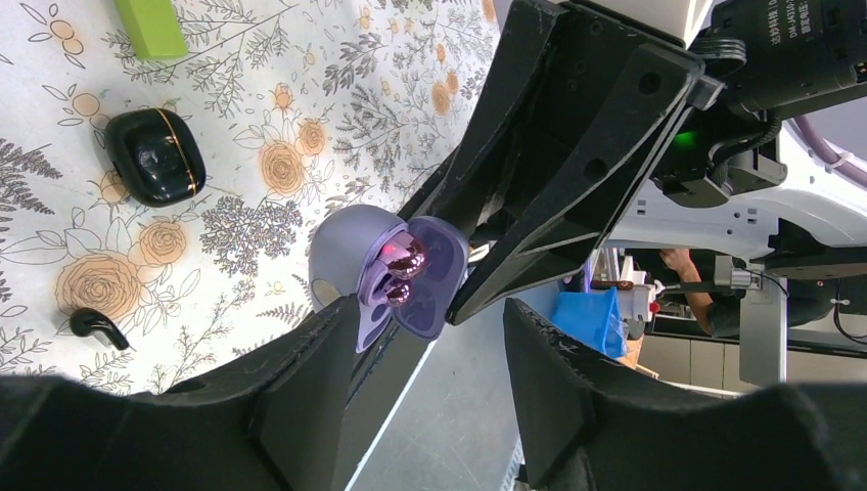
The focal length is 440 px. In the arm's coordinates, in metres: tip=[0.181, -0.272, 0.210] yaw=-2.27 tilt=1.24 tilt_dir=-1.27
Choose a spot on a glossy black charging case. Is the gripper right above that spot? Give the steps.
Glossy black charging case: at (154, 153)
Going straight down, the gripper lands at: (391, 303)
Error right in the picture: about -0.008 m
Error up in the picture: about 0.075 m
Picture right, in the arm's axes = (cos(yaw), sin(yaw)) = (cos(-2.27), sin(-2.27)) = (-0.644, -0.765)
Picture up, in the arm's axes = (-sin(yaw), cos(yaw)) = (0.765, -0.644)
Move = error right * picture right + error up * picture up = -0.008 * (-0.644, -0.765) + 0.075 * (0.765, -0.644) = (0.063, -0.042) m
New position = tip + move = (0.181, -0.272) + (0.063, -0.042) = (0.244, -0.314) m
Length of the move = sqrt(0.063^2 + (-0.042)^2) = 0.076 m
Lined up (within 0.02 m)? 0.076 >= 0.02, so no
